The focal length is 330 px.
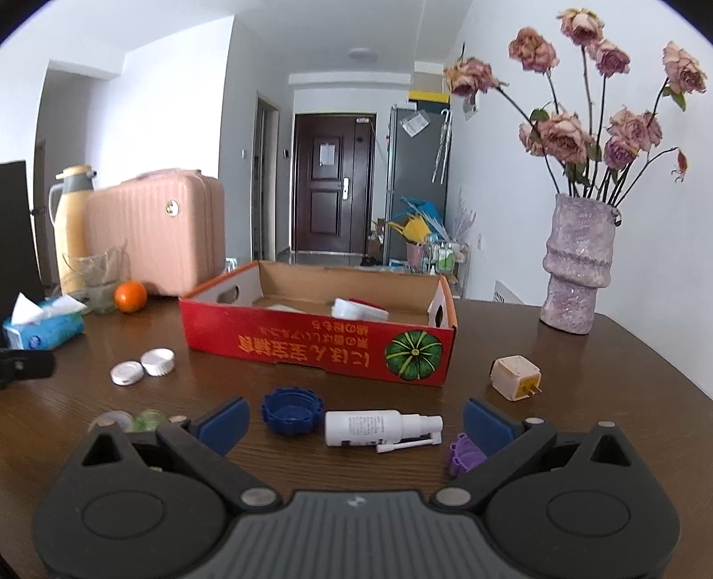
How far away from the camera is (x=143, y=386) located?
306 mm

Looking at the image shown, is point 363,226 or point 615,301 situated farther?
point 363,226

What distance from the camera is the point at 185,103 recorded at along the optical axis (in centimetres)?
215.8

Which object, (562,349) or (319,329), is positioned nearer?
(319,329)

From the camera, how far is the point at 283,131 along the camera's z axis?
3.805m

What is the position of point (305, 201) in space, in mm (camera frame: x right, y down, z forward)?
(-757, -1746, 4562)

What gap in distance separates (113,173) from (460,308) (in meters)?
3.501

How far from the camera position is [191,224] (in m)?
0.509

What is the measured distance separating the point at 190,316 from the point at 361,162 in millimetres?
4549

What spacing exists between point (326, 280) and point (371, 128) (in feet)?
14.549

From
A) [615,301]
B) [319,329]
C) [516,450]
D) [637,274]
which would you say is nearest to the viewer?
[516,450]

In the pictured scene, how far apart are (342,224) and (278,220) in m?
0.984

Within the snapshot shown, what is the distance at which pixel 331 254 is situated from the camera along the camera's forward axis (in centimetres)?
468.5

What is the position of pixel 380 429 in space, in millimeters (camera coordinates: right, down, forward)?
(17, 83, 248)

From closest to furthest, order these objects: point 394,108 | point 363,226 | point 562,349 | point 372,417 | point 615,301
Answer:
point 372,417, point 562,349, point 615,301, point 394,108, point 363,226

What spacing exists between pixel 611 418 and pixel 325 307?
1.500 feet

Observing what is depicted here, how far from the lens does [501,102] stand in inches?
51.23

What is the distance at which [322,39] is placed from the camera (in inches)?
100.16

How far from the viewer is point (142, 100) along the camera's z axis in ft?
6.974

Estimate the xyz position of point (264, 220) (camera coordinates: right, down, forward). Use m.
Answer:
(-1.161, -1.256, 3.859)

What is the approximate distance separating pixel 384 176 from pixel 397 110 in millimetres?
1823

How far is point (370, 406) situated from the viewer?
0.310 m

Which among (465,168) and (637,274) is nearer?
(637,274)
